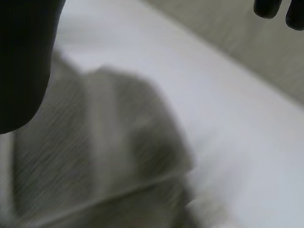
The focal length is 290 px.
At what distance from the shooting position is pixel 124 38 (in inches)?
21.65

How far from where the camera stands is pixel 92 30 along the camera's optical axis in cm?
52.8

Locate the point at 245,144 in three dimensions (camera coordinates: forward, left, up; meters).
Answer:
(0.402, -0.129, -0.043)

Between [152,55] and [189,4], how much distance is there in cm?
25.0

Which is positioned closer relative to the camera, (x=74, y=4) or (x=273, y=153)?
(x=273, y=153)

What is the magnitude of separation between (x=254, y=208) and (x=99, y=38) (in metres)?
0.368

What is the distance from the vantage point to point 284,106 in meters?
0.556

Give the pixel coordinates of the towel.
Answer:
[88, 174]

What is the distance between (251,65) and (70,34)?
39.7 centimetres

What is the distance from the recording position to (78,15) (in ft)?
1.835

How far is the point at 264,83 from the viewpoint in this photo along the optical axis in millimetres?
617

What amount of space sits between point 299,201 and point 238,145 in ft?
0.328

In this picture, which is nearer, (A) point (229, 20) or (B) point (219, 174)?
(B) point (219, 174)

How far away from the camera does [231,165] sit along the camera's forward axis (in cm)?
36.0

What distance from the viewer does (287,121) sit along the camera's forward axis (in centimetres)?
51.0

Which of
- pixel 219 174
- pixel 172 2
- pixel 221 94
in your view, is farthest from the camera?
pixel 172 2

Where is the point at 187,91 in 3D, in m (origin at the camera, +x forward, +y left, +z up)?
(0.469, -0.058, 0.037)

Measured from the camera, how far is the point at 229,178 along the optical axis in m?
0.340
